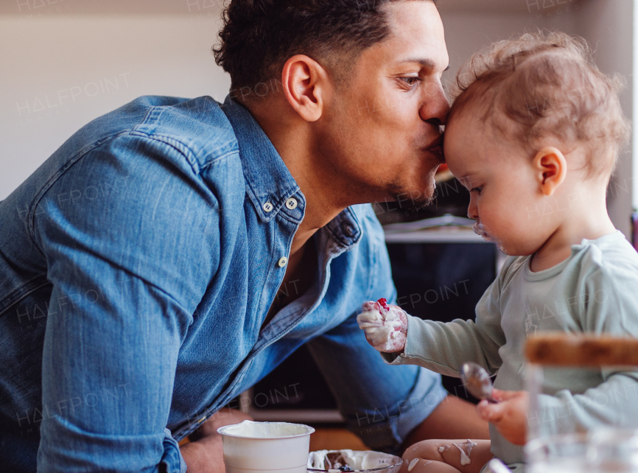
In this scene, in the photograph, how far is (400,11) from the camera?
105 cm

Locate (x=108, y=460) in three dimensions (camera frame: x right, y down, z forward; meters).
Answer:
(-0.20, 0.22, 0.75)

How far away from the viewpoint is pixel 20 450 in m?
1.03

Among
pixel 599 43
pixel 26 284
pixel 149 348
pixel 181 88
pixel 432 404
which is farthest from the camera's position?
pixel 181 88

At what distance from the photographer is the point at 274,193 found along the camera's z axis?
992 millimetres

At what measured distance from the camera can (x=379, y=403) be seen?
1166 millimetres

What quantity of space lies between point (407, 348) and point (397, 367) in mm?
295

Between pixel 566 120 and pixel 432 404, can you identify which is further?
pixel 432 404

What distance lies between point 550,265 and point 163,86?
1.72m

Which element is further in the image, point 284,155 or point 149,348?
point 284,155

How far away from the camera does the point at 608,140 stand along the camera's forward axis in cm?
84

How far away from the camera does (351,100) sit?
1043 millimetres

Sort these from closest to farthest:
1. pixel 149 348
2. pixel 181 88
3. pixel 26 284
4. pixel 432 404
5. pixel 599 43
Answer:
pixel 149 348
pixel 26 284
pixel 432 404
pixel 599 43
pixel 181 88

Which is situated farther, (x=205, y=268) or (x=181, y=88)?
(x=181, y=88)

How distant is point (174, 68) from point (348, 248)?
1.36 metres

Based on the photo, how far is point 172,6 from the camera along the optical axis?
2244 millimetres

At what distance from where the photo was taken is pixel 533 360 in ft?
1.61

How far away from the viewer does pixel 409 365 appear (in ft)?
3.93

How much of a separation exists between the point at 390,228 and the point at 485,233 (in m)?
0.88

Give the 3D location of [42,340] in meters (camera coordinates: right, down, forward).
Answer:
(-0.34, 0.13, 0.97)

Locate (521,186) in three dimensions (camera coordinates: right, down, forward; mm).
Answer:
(222, -54, 843)

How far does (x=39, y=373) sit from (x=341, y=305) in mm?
427

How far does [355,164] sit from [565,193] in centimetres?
31
